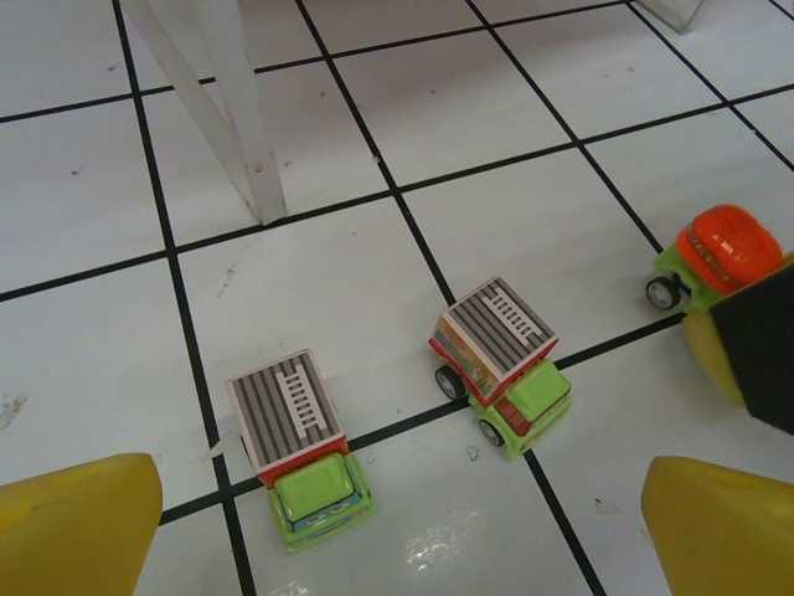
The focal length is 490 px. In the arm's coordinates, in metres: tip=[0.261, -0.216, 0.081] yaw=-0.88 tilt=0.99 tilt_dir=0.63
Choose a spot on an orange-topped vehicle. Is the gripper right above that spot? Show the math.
Orange-topped vehicle: at (723, 251)
Where the gripper would land: (380, 522)
Offset right in the picture ≈ 0.108 m
Offset up in the picture ≈ 0.078 m
Picture right, in the arm's axes = (cos(yaw), sin(yaw)) = (cos(-0.88), sin(-0.88)) = (0.637, -0.771)
Picture up, in the arm's axes = (-sin(yaw), cos(yaw)) = (0.771, 0.637)
Move = offset right · picture right + offset up · picture up = 0.108 · (0.637, -0.771) + 0.078 · (0.771, 0.637) = (0.129, -0.034) m
New position = tip + move = (0.261, -0.216) + (0.129, -0.034) = (0.390, -0.250) m
Distance to move = √(0.129² + (-0.034)²) = 0.133 m
Lined up (within 0.02 m)? 0.133 ≥ 0.02, so no
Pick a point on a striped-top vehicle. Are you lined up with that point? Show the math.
Striped-top vehicle: at (491, 342)
Where the gripper would land: (380, 522)
Offset right in the picture ≈ 0.031 m
Offset up in the picture ≈ 0.048 m
Picture right, in the arm's axes = (cos(yaw), sin(yaw)) = (cos(-0.88), sin(-0.88)) = (0.637, -0.771)
Picture up, in the arm's axes = (-sin(yaw), cos(yaw)) = (0.771, 0.637)
Move = offset right · picture right + offset up · picture up = 0.031 · (0.637, -0.771) + 0.048 · (0.771, 0.637) = (0.057, 0.007) m
New position = tip + move = (0.261, -0.216) + (0.057, 0.007) = (0.318, -0.209) m
Distance to move = √(0.057² + 0.007²) = 0.057 m
Lined up (within 0.02 m)? 0.057 ≥ 0.02, so no
